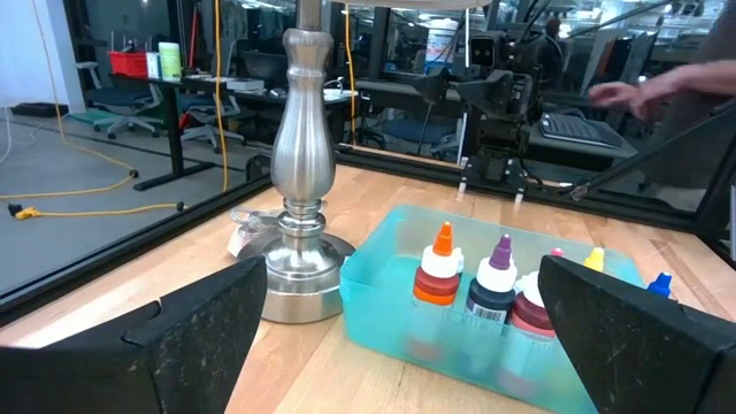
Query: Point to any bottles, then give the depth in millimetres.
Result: x=496, y=282, 281 millimetres
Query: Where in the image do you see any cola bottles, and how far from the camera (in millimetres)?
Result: I don't see the cola bottles anywhere in the frame.
